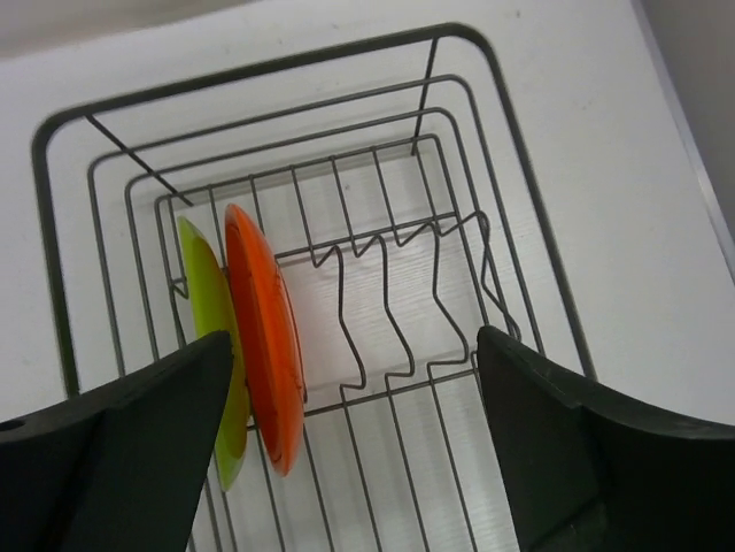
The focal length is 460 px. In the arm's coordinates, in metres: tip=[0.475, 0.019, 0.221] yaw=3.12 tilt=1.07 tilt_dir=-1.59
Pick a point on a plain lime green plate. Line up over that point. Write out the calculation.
Plain lime green plate: pixel (210, 298)
Going straight down, the gripper lands at: (366, 356)
Error right in the picture ≈ -0.065 m
Error up in the picture ≈ 0.022 m
Picture right, in the arm's axes = (cos(yaw), sin(yaw)) = (cos(3.12), sin(3.12)) = (-1.000, 0.022)
Picture up, in the arm's axes = (-sin(yaw), cos(yaw)) = (-0.022, -1.000)
Move = error right * picture right + error up * picture up = -0.065 * (-1.000, 0.022) + 0.022 * (-0.022, -1.000) = (0.065, -0.023) m
Goal = tip + move = (0.475, 0.019) + (0.065, -0.023) = (0.540, -0.004) m
Distance to move = sqrt(0.065^2 + (-0.023)^2) = 0.069 m
Already lined up (within 0.02 m)? 0.069 >= 0.02, so no
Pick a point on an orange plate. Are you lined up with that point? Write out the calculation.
Orange plate: pixel (269, 336)
Going straight down, the gripper lands at: (366, 356)
Error right in the picture ≈ -0.036 m
Error up in the picture ≈ 0.004 m
Picture right, in the arm's axes = (cos(yaw), sin(yaw)) = (cos(3.12), sin(3.12)) = (-1.000, 0.022)
Picture up, in the arm's axes = (-sin(yaw), cos(yaw)) = (-0.022, -1.000)
Move = error right * picture right + error up * picture up = -0.036 * (-1.000, 0.022) + 0.004 * (-0.022, -1.000) = (0.036, -0.005) m
Goal = tip + move = (0.475, 0.019) + (0.036, -0.005) = (0.511, 0.014) m
Distance to move = sqrt(0.036^2 + (-0.005)^2) = 0.036 m
Lined up (within 0.02 m)? 0.036 >= 0.02, so no
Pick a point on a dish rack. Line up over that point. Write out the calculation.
Dish rack: pixel (353, 146)
Going straight down, the gripper lands at: (366, 356)
Error right in the picture ≈ -0.008 m
Error up in the picture ≈ 0.160 m
Picture right, in the arm's axes = (cos(yaw), sin(yaw)) = (cos(3.12), sin(3.12)) = (-1.000, 0.022)
Picture up, in the arm's axes = (-sin(yaw), cos(yaw)) = (-0.022, -1.000)
Move = error right * picture right + error up * picture up = -0.008 * (-1.000, 0.022) + 0.160 * (-0.022, -1.000) = (0.004, -0.160) m
Goal = tip + move = (0.475, 0.019) + (0.004, -0.160) = (0.479, -0.141) m
Distance to move = sqrt(0.004^2 + (-0.160)^2) = 0.160 m
Already lined up (within 0.02 m)? 0.160 >= 0.02, so no
